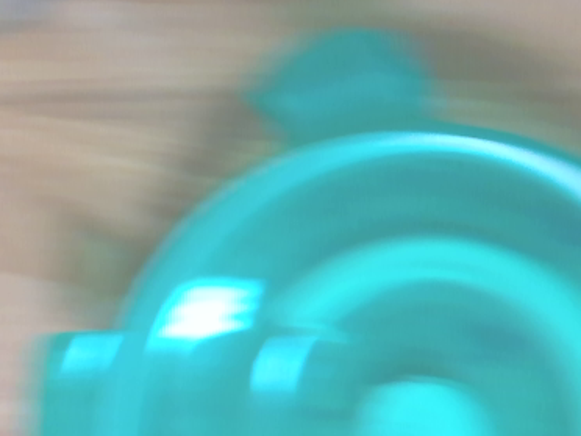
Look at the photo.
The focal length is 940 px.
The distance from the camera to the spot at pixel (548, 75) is 239 millimetres.
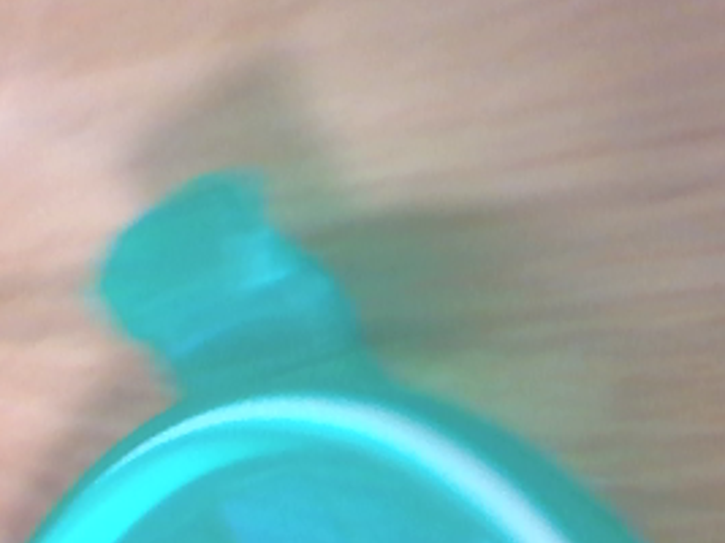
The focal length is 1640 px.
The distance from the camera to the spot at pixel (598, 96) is 173 millimetres.
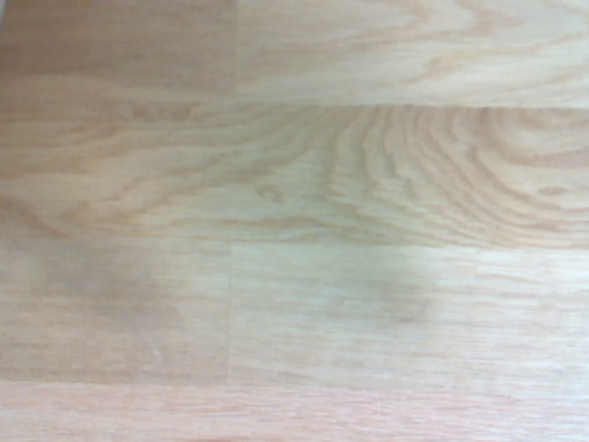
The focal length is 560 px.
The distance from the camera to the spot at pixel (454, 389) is 198 millimetres.
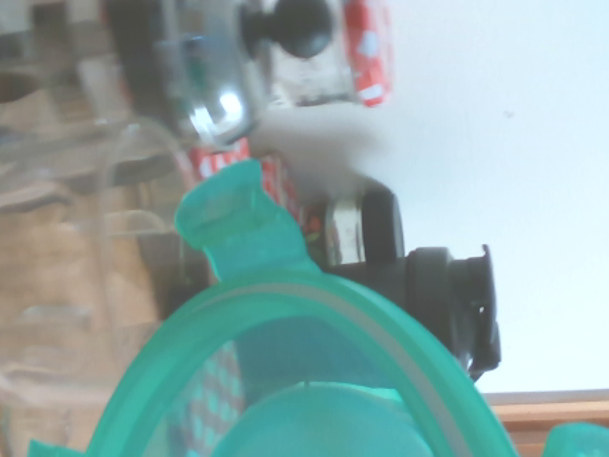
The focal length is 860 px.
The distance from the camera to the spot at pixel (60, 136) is 252 millimetres.
